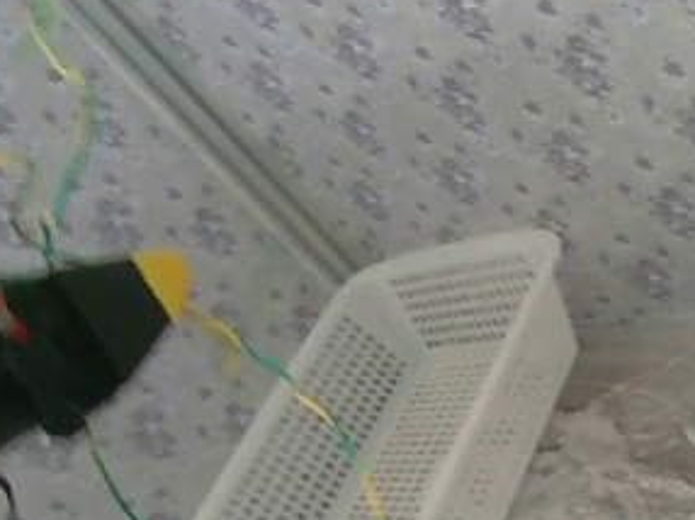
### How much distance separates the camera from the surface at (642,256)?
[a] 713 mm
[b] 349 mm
a

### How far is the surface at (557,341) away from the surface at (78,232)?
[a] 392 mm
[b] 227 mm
a

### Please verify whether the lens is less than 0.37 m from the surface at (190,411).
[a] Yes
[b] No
b

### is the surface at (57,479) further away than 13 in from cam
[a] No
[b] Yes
b

